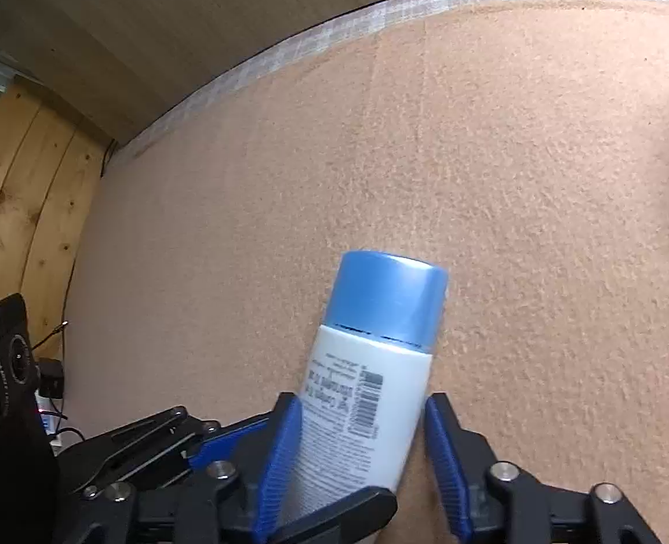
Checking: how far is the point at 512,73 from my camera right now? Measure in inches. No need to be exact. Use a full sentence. The range from the camera to the point at 512,73 is 6 in.
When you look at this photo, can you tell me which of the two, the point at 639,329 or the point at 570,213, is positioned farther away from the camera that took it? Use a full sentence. Of the point at 639,329 and the point at 570,213, the more distant from the viewpoint is the point at 570,213.
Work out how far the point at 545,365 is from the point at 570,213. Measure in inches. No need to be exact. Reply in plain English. Straight-line distance, the point at 545,365 to the point at 570,213: 2 in.
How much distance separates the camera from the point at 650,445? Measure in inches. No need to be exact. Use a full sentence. Looking through the camera, the point at 650,445 is about 3 in away.
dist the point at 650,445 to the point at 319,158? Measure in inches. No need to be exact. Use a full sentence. The actual distance between the point at 650,445 and the point at 319,158 is close to 8 in.
